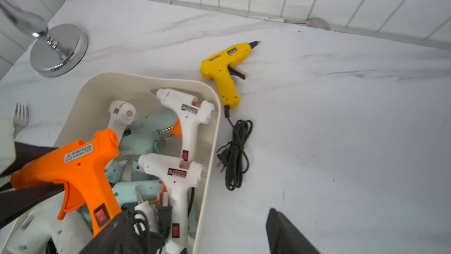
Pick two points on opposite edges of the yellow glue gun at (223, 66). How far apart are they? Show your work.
Real size ~ 8.5 cm
Opposite edges: (203, 60), (244, 74)
Apparent size = sqrt((244 - 203)**2 + (74 - 60)**2) = 43 px
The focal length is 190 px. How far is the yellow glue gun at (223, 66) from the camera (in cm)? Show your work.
Depth = focal length * real size / apparent size = 190 * 8.5 / 43 = 37.6 cm
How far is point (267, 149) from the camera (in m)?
0.32
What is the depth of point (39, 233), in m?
0.24
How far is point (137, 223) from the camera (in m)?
0.21
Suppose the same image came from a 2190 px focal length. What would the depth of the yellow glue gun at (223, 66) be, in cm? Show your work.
Depth = focal length * real size / apparent size = 2190 * 8.5 / 43 = 432.9 cm
